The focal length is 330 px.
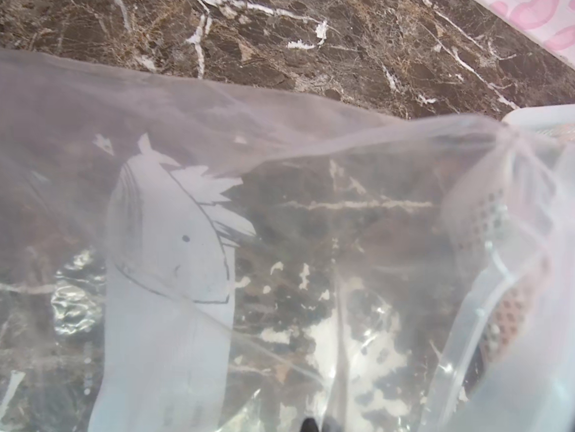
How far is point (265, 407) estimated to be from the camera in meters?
0.24

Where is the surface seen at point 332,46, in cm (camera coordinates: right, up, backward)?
(4.6, 15.4, -33.8)

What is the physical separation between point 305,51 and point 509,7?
35.9 centimetres

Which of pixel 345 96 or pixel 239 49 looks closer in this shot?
pixel 239 49

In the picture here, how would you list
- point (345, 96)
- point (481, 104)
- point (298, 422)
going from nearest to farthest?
1. point (298, 422)
2. point (345, 96)
3. point (481, 104)

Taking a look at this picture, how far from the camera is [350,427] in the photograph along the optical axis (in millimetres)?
252

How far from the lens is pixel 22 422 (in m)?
0.19

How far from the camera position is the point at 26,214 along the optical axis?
0.724 ft

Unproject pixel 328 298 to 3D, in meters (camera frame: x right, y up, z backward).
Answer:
(0.034, -0.064, -0.270)

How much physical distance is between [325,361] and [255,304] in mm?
72

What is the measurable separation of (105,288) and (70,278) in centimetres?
2.0

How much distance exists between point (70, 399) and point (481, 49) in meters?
0.54

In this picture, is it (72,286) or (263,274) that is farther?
(263,274)

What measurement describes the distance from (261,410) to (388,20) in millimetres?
383

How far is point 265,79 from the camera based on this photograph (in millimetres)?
303

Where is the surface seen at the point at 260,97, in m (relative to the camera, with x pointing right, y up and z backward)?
(-0.022, 0.092, -0.293)

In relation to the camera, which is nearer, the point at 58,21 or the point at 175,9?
the point at 58,21

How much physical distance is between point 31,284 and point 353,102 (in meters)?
0.29

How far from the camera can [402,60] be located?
1.212 feet

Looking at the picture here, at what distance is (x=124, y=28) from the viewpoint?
0.890 feet

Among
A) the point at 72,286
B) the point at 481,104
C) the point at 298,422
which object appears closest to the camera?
the point at 72,286

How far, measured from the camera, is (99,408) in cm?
20.6

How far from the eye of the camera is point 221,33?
29.9 cm
